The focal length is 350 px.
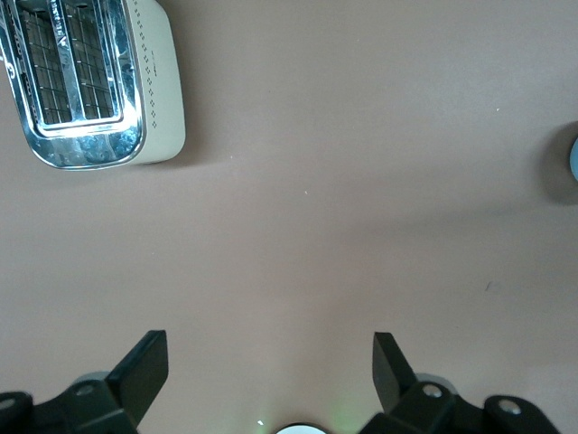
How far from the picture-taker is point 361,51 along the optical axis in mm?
558

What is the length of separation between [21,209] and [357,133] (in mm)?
612

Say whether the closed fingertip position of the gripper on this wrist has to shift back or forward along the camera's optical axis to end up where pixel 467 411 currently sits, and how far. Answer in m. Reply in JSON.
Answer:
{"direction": "back", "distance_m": 0.060}

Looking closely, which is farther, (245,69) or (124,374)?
(245,69)

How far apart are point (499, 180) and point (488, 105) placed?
12.7 centimetres

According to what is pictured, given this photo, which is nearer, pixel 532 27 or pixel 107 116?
pixel 107 116

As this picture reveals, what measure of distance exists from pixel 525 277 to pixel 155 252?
0.67 meters

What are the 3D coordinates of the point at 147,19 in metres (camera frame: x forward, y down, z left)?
(0.457, -0.265, 0.190)

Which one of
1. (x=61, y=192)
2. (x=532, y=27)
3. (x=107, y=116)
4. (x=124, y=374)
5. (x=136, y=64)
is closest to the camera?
(x=124, y=374)

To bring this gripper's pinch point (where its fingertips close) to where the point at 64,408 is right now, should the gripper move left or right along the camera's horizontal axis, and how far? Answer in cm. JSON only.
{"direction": "left", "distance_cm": 5.5}

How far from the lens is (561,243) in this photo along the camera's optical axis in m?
0.61

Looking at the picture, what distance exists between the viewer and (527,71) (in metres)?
0.56

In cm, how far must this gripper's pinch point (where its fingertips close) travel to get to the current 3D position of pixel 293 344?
53.3

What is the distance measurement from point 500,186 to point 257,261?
0.44m

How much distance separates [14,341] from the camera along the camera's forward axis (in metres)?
0.68

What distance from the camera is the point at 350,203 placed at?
60.9 cm

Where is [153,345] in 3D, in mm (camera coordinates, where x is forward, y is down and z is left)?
(136, 49, 54)

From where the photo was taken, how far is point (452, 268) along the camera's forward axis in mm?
629

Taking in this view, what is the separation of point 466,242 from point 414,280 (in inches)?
4.41

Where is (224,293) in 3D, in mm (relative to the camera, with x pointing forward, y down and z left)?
(650, 134, 125)

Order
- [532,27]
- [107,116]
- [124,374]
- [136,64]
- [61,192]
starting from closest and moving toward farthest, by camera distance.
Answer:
[124,374], [136,64], [107,116], [532,27], [61,192]

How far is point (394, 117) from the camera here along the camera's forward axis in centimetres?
57.8

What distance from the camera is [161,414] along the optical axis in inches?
27.85

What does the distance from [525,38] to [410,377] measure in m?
0.64

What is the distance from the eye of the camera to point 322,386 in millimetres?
685

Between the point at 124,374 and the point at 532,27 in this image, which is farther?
the point at 532,27

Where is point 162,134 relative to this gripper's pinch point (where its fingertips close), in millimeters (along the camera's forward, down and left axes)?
(317, -182, 169)
